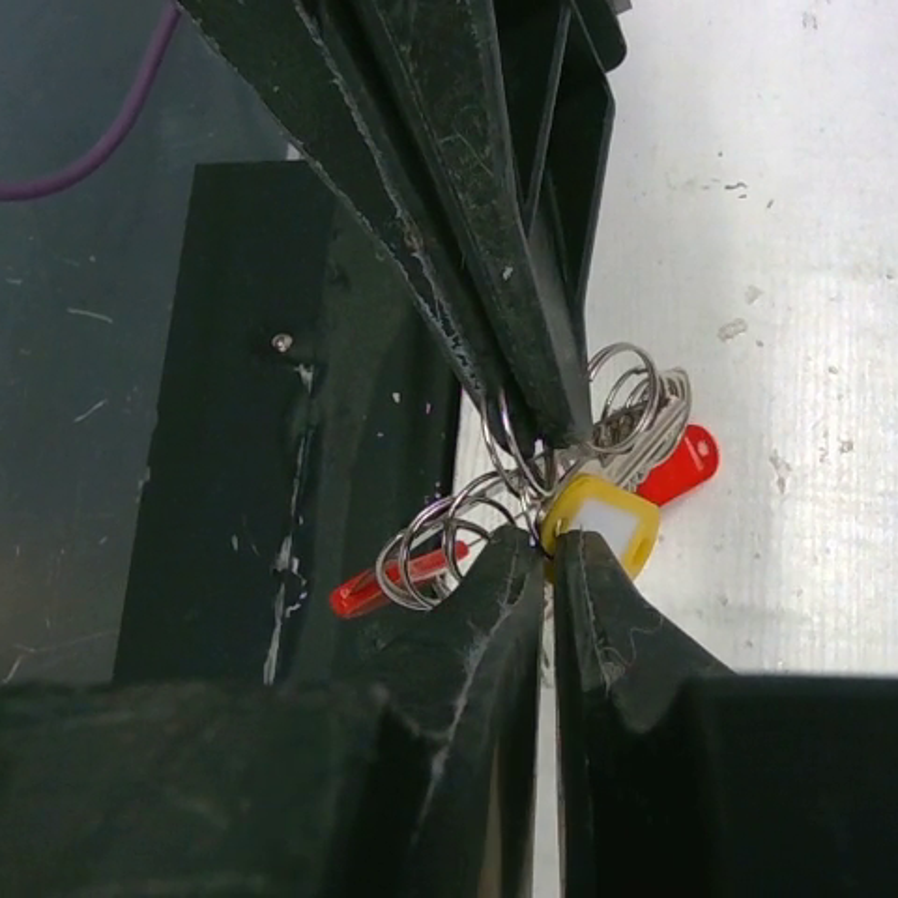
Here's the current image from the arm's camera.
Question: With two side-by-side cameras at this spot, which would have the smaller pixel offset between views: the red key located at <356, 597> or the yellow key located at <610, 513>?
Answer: The red key

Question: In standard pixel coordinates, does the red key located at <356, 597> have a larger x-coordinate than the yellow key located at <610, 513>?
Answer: No

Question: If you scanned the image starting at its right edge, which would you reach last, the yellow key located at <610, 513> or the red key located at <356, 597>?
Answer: The red key

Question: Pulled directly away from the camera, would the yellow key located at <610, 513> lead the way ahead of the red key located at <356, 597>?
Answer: No

